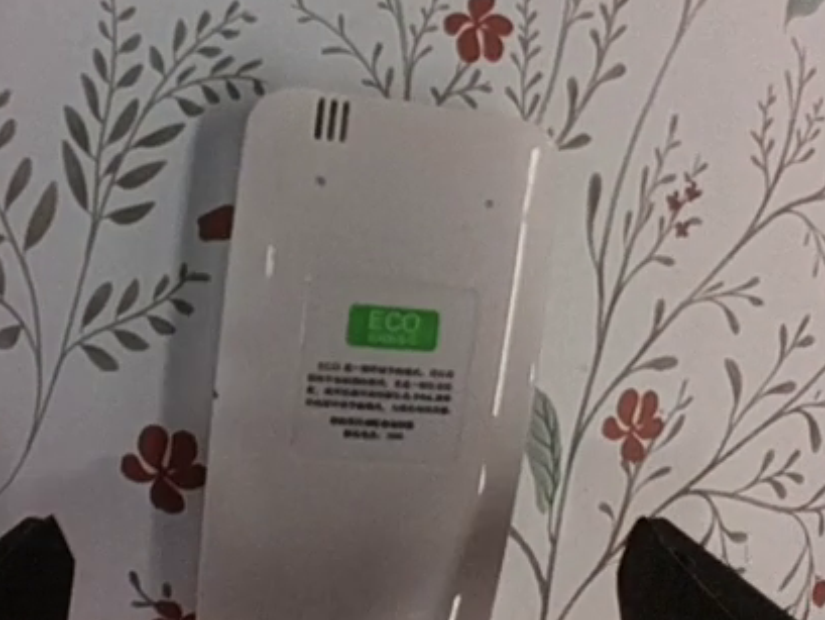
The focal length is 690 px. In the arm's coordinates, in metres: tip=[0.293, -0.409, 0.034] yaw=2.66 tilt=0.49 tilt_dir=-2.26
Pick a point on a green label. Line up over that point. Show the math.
Green label: pixel (378, 326)
Going straight down, the gripper lands at: (334, 530)
Error right in the picture ≈ 0.006 m
Error up in the picture ≈ 0.036 m
Picture right, in the arm's axes = (cos(yaw), sin(yaw)) = (cos(2.66), sin(2.66)) = (-0.886, 0.463)
Picture up, in the arm's axes = (-sin(yaw), cos(yaw)) = (-0.463, -0.886)
Move = error right × picture right + error up × picture up = 0.006 × (-0.886, 0.463) + 0.036 × (-0.463, -0.886) = (-0.022, -0.029) m
Goal = tip + move = (0.293, -0.409) + (-0.022, -0.029) = (0.271, -0.438) m
Length of the move = √((-0.022)² + (-0.029)²) = 0.036 m
Lined up before the move (within 0.02 m)? 0.036 ≥ 0.02, so no
